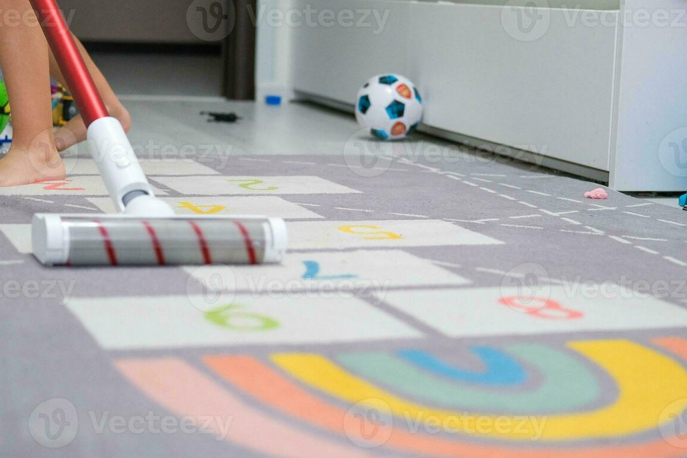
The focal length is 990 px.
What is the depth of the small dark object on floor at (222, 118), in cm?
306.8
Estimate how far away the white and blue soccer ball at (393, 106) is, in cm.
267.6
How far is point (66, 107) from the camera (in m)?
2.598
